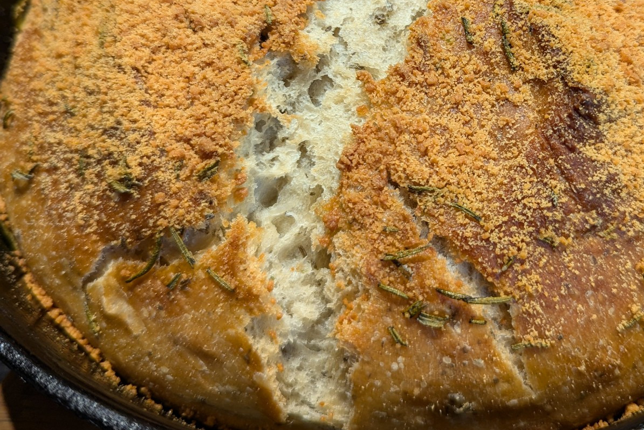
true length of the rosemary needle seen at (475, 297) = 2.0 cm
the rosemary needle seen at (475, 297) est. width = 0.2 cm
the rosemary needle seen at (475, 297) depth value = 28.5 cm
